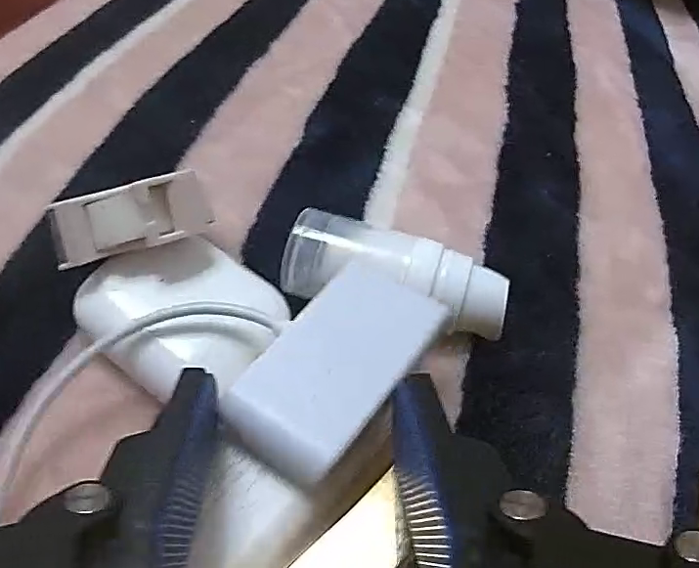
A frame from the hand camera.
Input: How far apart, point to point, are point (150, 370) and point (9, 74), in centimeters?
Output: Roughly 17.6 cm in a straight line.
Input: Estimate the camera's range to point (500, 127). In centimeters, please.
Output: 22.8 cm from the camera.
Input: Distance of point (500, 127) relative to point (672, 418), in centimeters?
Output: Around 13.0 cm.
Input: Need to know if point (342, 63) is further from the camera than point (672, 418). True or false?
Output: True
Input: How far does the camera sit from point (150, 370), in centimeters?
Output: I'd estimate 14.0 cm.
